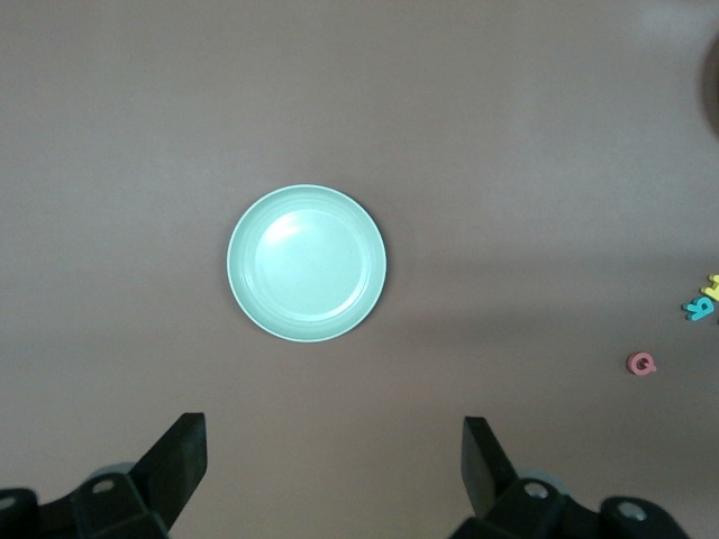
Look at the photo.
### Along the direction of approach, how far does the mint green plate seen at (x=306, y=253) lie ahead of the tips?
A: 29.4 inches B: 8.8 inches C: 16.1 inches
C

### Which horizontal and vertical shift centers the end effector on the mint green plate seen at (x=306, y=253)?
A: 2.5 inches to the right, 2.1 inches down B: 2.5 inches to the left, 2.1 inches down C: 2.5 inches to the left, 2.1 inches up D: 2.5 inches to the right, 2.1 inches up
C

